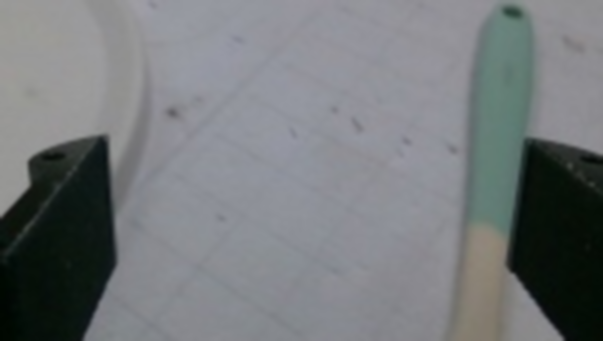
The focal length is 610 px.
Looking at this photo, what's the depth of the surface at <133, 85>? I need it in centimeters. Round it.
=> 19cm.
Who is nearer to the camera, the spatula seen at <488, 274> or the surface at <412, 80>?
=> The spatula seen at <488, 274>.
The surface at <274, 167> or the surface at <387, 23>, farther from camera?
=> The surface at <387, 23>.
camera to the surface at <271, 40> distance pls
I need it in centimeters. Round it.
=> 22cm.
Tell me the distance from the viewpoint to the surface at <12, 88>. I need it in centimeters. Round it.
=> 18cm.
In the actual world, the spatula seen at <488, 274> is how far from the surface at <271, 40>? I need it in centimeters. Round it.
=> 11cm.
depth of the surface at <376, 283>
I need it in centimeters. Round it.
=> 16cm.
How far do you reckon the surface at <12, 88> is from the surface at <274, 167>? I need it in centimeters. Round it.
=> 8cm.
